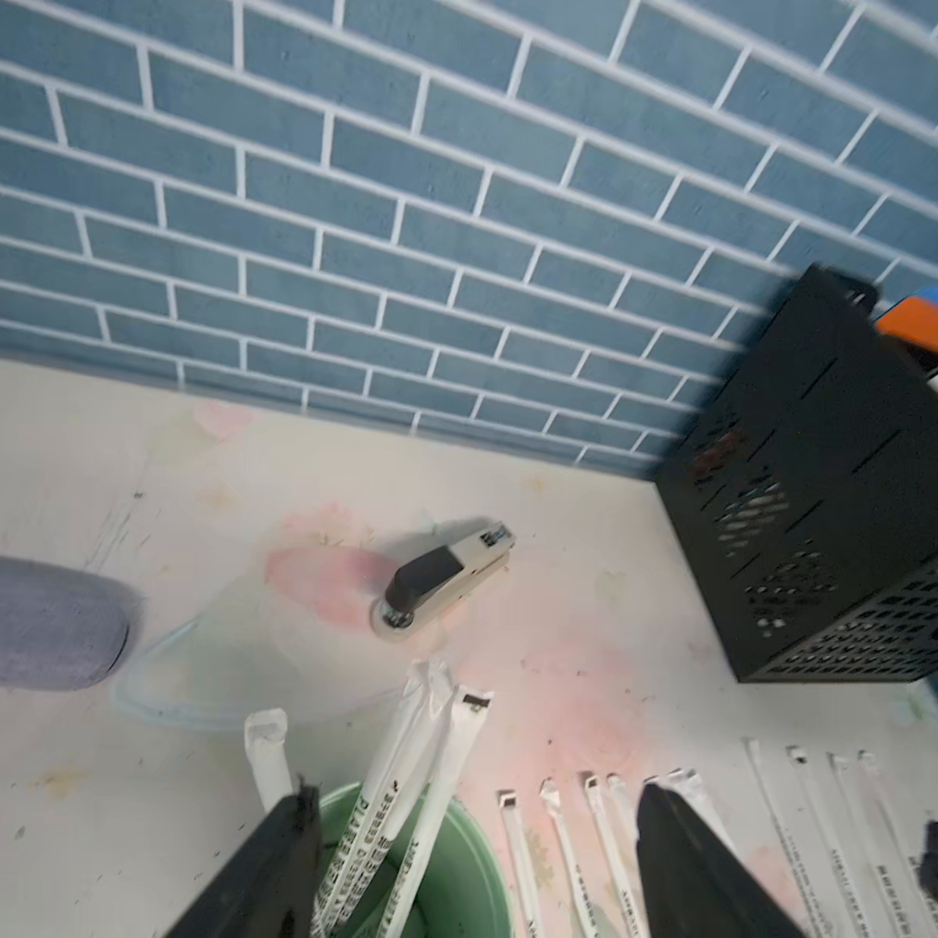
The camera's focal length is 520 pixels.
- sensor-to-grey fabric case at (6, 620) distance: 12.5 inches
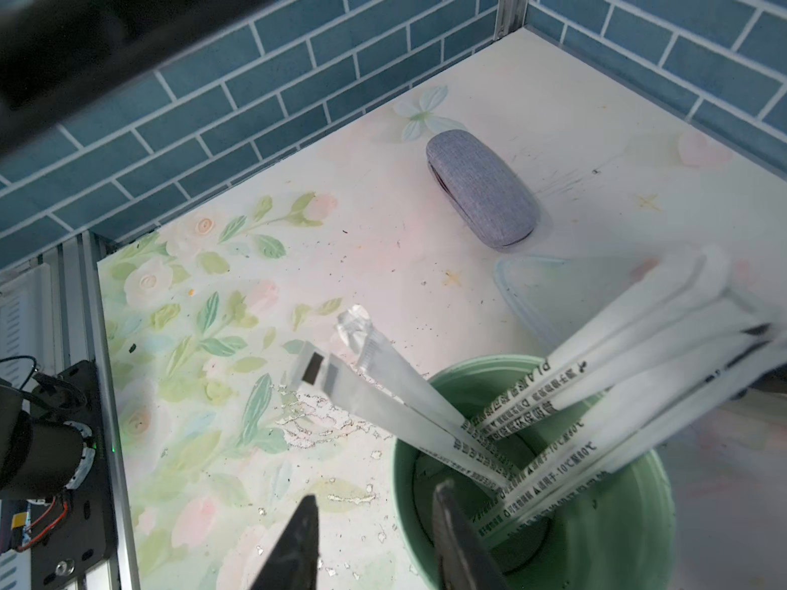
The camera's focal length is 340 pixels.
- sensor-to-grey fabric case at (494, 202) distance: 13.6 inches
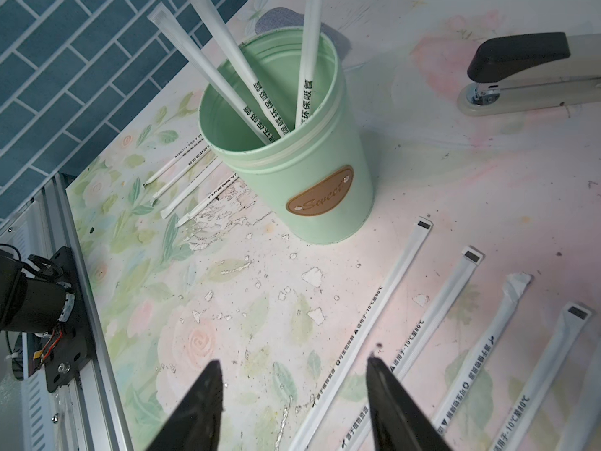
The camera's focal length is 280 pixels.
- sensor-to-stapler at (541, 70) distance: 9.5 inches
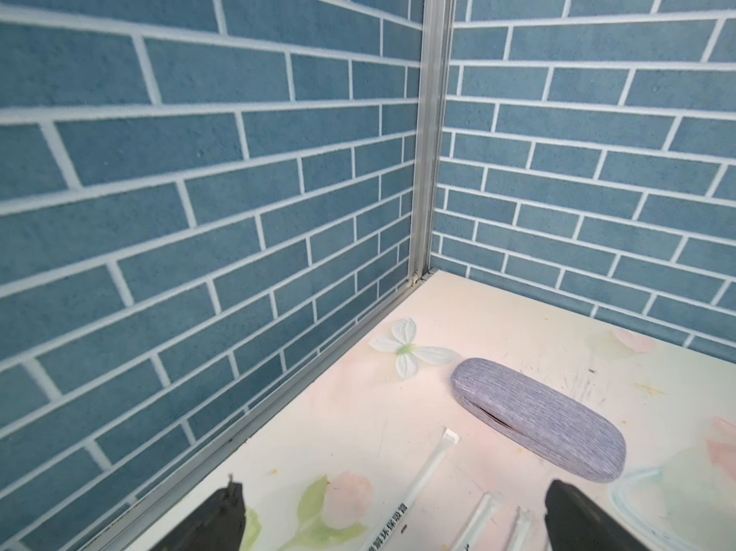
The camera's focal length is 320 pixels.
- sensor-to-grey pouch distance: 11.6 inches
